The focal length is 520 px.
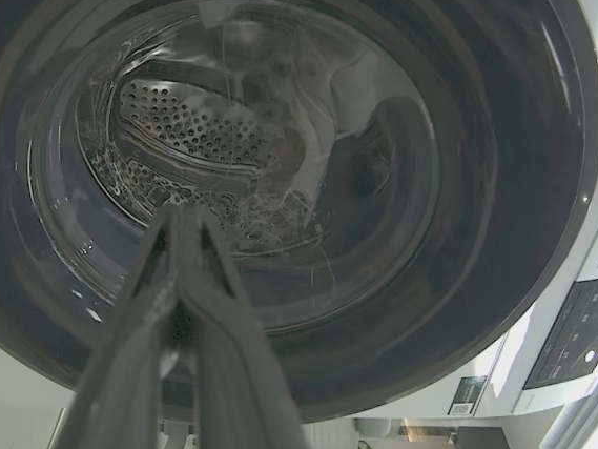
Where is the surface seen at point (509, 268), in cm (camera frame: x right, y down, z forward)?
(15.1, 3.2, 42.5)

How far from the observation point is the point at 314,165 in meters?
0.440

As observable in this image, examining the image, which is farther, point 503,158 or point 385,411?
point 385,411

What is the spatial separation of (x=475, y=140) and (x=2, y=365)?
0.525 meters

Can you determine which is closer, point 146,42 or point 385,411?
point 146,42

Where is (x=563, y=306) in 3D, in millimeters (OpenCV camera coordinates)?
(209, 66, 475)

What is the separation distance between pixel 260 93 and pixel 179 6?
0.329ft

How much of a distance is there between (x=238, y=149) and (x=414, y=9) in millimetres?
173

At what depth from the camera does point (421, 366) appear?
486 millimetres

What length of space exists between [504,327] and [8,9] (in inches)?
17.08

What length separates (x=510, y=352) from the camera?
19.83 inches

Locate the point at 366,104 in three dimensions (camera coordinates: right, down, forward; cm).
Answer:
(4.8, -8.9, 40.1)

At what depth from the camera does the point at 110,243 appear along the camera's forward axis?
43.2 centimetres

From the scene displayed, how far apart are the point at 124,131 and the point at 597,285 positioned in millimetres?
393

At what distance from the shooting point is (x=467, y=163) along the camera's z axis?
0.402 m

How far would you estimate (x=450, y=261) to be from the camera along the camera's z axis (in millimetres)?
442

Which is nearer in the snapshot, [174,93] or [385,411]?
[174,93]

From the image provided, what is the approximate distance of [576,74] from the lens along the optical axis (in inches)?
13.32

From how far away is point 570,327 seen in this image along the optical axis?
19.42 inches

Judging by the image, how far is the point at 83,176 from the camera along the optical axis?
39.7 cm

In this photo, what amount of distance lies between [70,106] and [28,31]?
0.064 m
